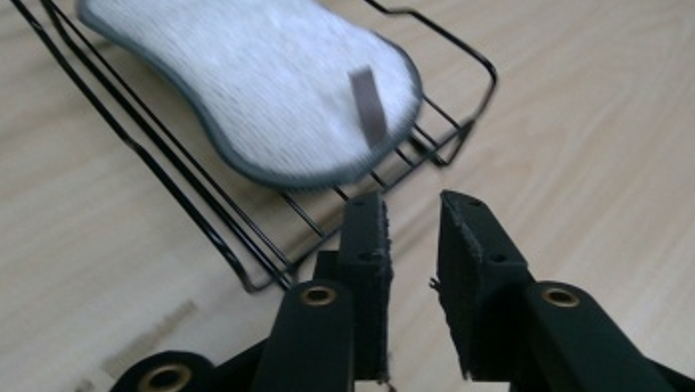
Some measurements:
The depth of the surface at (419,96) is 195mm.
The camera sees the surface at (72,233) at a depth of 193mm.
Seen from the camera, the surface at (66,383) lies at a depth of 164mm.
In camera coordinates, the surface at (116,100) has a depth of 230mm.
